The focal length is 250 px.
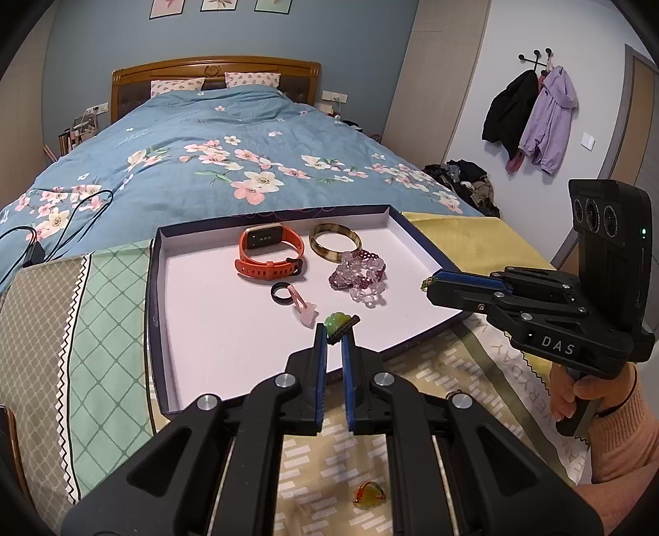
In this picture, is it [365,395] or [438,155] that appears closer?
[365,395]

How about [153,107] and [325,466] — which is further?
[153,107]

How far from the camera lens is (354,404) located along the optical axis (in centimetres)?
7.3

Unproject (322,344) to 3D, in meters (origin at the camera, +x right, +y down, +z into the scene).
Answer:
(-0.004, 0.033, 0.104)

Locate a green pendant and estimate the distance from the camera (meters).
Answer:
(336, 320), 0.123 meters

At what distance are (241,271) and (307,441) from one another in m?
0.158

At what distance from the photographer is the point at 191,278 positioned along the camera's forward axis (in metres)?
0.216

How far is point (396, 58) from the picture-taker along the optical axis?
6.202 ft

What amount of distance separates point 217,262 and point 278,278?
0.220 ft

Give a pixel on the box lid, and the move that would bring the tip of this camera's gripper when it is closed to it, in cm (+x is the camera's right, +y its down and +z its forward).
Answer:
[165, 289], offset (-15.4, -1.3, 6.7)

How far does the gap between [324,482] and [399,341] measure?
13.6 cm

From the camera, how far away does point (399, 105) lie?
2159 mm

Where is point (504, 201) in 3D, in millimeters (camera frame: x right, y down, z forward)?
(1198, -447, 1430)

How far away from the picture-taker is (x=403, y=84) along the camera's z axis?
2026 millimetres

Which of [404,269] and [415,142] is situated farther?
[415,142]

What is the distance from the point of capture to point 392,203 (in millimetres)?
633

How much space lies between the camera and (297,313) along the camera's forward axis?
215 millimetres

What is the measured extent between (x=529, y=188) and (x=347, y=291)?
1692 millimetres

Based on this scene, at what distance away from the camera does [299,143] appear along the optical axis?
0.949 meters
